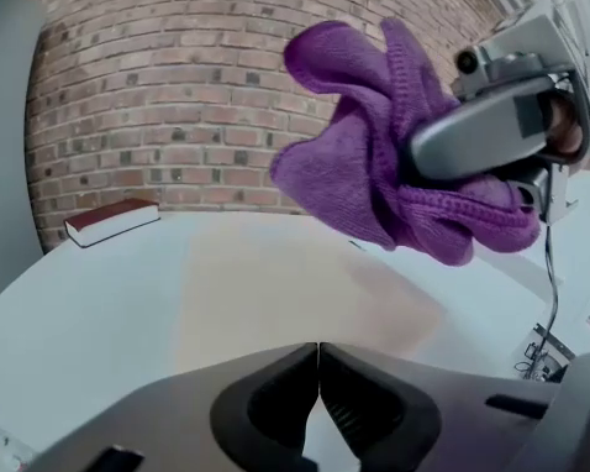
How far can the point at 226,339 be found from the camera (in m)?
0.18

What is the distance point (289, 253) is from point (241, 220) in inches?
9.33

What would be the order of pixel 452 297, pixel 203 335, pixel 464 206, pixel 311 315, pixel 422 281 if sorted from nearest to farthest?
1. pixel 464 206
2. pixel 203 335
3. pixel 311 315
4. pixel 452 297
5. pixel 422 281

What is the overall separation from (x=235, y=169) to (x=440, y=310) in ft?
2.10

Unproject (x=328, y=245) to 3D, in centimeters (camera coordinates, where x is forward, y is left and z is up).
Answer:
(44.3, -8.1, -2.2)

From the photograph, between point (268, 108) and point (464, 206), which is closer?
point (464, 206)

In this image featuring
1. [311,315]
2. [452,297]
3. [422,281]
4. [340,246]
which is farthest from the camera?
[340,246]

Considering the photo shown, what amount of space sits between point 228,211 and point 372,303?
525 mm

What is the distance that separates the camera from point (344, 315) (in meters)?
0.23

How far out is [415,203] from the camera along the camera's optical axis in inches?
2.97

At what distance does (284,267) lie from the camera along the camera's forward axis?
0.33 metres

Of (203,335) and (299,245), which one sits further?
(299,245)

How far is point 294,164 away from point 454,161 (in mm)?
75

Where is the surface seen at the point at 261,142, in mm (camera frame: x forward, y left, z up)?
(567, 110, 293)

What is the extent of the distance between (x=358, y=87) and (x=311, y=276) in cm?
27.2

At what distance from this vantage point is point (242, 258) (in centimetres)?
33.9

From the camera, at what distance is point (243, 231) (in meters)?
0.47

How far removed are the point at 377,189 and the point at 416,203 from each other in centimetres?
2.0

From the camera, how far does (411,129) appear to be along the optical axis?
0.07 metres

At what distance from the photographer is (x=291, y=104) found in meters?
0.54

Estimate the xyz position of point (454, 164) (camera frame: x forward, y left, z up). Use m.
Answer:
(0.066, -0.072, 0.035)

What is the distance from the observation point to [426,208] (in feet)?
0.24

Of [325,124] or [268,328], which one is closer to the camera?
[268,328]
